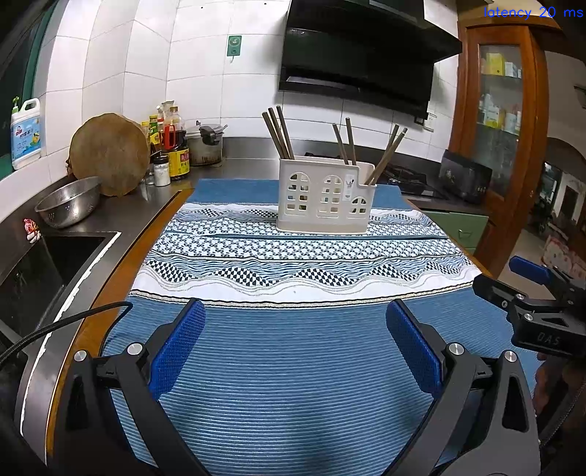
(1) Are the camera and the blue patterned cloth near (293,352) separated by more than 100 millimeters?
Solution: yes
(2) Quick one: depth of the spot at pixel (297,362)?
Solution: 220 millimeters
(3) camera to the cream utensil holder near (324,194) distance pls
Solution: 414 millimeters
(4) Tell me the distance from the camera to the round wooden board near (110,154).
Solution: 534 millimeters
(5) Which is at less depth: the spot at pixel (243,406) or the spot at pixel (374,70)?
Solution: the spot at pixel (243,406)
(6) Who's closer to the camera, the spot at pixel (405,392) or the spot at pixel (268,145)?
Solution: the spot at pixel (405,392)
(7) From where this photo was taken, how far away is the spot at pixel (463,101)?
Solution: 1010 millimeters
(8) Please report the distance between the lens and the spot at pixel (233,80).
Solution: 935 millimeters
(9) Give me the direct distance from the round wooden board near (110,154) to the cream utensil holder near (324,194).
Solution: 720 millimeters
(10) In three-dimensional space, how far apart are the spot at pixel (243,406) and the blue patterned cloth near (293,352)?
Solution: 86 millimeters
